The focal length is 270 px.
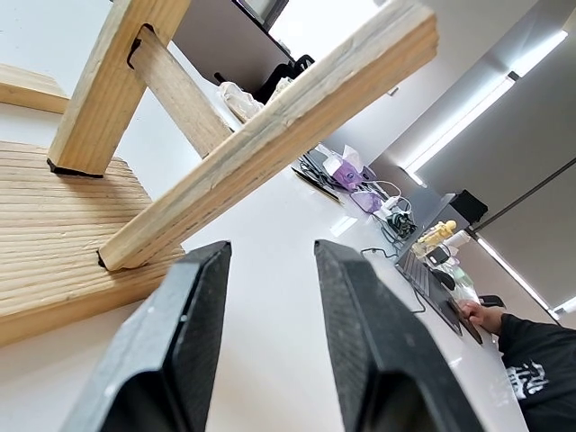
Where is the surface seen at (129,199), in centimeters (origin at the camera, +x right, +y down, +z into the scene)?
(-12.5, -2.6, 22.4)

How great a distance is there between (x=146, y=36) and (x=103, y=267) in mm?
150

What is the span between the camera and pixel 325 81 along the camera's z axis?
0.114 m

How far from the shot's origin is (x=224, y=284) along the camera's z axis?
9.6cm

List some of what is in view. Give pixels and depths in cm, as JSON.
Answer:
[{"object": "standing legs", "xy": [262, 126], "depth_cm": 12.6}]

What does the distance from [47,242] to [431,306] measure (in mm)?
780

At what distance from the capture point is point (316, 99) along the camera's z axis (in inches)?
4.56

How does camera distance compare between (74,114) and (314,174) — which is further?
(314,174)

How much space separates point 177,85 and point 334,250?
0.479ft

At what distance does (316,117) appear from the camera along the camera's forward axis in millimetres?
119

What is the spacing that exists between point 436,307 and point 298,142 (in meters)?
0.753

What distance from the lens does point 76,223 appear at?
17.7 cm

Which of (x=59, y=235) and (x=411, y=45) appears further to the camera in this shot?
(x=59, y=235)

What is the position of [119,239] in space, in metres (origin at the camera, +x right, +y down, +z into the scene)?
(-0.098, 0.005, 0.166)

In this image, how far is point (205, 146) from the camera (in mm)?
156

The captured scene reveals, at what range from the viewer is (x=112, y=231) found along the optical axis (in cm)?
19.1

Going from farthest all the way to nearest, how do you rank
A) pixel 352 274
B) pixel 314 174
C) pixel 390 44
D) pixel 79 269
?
pixel 314 174 → pixel 79 269 → pixel 390 44 → pixel 352 274

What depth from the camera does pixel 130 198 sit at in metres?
0.226
